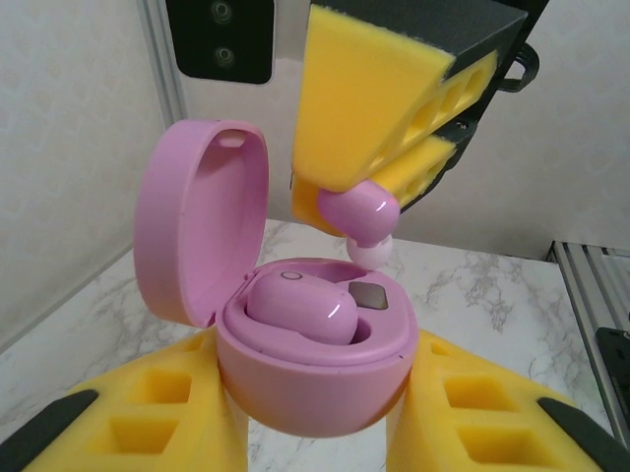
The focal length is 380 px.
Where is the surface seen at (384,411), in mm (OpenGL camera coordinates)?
(12, -30, -66)

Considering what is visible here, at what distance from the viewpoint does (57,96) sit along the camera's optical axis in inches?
20.99

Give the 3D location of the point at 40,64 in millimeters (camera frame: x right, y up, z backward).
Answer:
(-361, 227, -504)

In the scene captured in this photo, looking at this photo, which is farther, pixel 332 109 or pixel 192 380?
pixel 332 109

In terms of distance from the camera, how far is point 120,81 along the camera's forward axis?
0.635m

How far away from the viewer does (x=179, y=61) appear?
0.163 meters

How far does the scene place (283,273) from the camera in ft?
0.246

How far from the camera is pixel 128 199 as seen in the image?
0.698 metres

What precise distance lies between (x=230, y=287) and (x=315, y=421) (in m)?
0.038

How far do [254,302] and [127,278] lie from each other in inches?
24.03

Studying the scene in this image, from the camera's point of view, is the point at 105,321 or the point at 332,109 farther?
the point at 105,321

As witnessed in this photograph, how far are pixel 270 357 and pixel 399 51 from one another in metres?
0.067

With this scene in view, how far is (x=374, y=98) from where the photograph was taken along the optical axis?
84mm

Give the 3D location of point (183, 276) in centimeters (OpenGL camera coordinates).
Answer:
(-2.0, -0.7, -6.0)

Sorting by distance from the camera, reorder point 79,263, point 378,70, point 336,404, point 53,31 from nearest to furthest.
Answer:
point 336,404 < point 378,70 < point 53,31 < point 79,263

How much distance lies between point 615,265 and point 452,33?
691 millimetres

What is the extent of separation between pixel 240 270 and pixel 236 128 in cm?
3.7

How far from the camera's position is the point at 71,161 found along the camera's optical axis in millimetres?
572

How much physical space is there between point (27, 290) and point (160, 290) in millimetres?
615

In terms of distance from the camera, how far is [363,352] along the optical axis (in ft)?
0.198

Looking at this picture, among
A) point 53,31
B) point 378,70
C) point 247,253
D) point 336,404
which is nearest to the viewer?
point 336,404

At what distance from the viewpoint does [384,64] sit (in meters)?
0.082

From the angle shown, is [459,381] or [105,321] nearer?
[459,381]
